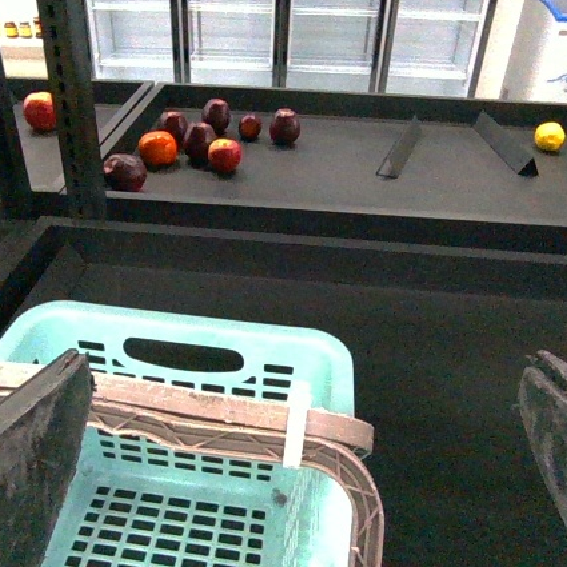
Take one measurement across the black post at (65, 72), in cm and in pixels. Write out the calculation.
True span ~ 5.6 cm
Edges: (48, 75), (90, 69)
Span in pixels = sqrt((90 - 48)**2 + (75 - 69)**2) = 42 px
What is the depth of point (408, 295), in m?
0.79
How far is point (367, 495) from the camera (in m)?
0.22
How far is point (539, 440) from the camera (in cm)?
9.3
